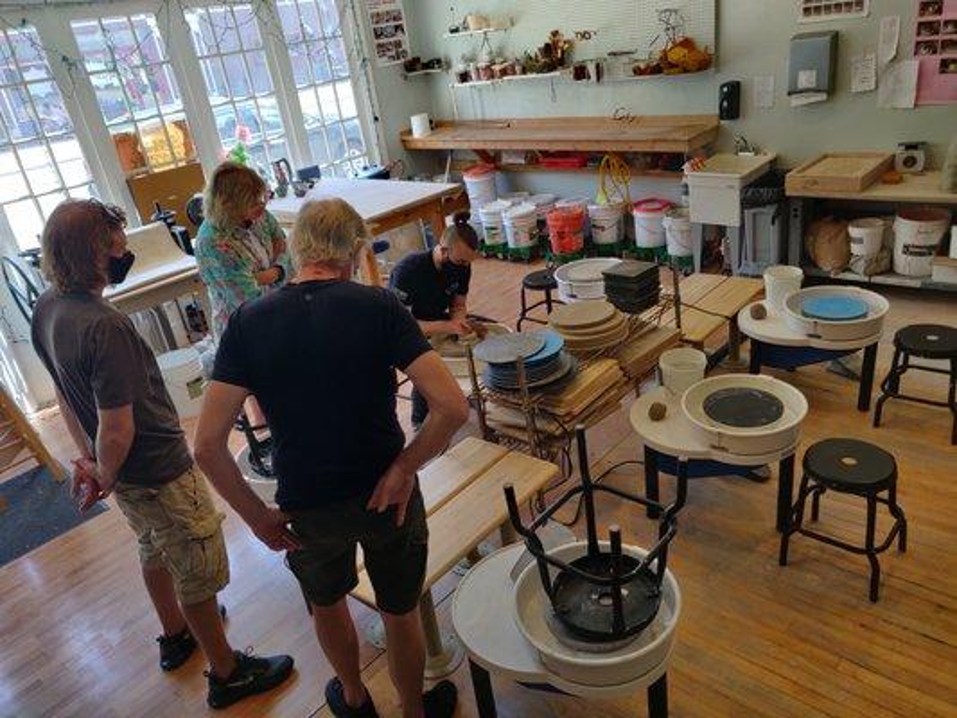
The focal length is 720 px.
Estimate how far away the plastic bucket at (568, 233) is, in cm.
568.8
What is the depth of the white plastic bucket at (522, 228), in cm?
594.9
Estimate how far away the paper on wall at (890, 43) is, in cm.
428.9
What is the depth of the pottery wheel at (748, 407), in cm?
244.5
